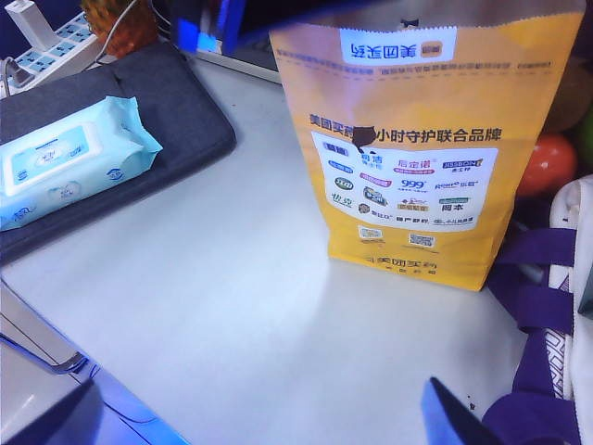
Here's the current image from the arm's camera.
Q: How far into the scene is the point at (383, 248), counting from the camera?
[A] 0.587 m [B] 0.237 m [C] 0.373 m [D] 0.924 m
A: C
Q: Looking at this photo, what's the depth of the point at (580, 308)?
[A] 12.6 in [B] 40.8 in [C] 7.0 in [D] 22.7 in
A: A
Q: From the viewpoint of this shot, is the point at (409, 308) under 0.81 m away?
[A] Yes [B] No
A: A
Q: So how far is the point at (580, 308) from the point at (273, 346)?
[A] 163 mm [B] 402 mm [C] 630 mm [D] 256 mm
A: D
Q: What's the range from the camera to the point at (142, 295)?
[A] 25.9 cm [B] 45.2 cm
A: B
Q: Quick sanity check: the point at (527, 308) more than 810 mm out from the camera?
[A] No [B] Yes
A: A
